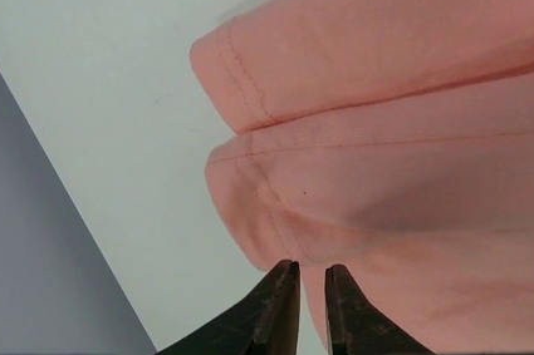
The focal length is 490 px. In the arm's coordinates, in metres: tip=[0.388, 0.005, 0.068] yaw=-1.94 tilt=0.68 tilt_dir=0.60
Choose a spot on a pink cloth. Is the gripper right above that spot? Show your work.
Pink cloth: at (470, 113)
Where the gripper would land: (352, 229)
Offset right in the image ~ 0.035 m
Offset up in the image ~ 0.047 m
Image right, in the arm's axes = (cos(yaw), sin(yaw)) = (cos(-1.94), sin(-1.94)) = (-0.361, -0.933)
Image up, in the arm's axes = (-sin(yaw), cos(yaw)) = (0.933, -0.361)
Move = offset right * image right + offset up * image up = 0.035 * (-0.361, -0.933) + 0.047 * (0.933, -0.361) = (0.031, -0.050) m
New position = tip + move = (0.388, 0.005) + (0.031, -0.050) = (0.419, -0.045) m
Distance to move = sqrt(0.031**2 + (-0.050)**2) = 0.059 m
Lined up (within 0.02 m)? 0.059 >= 0.02, so no
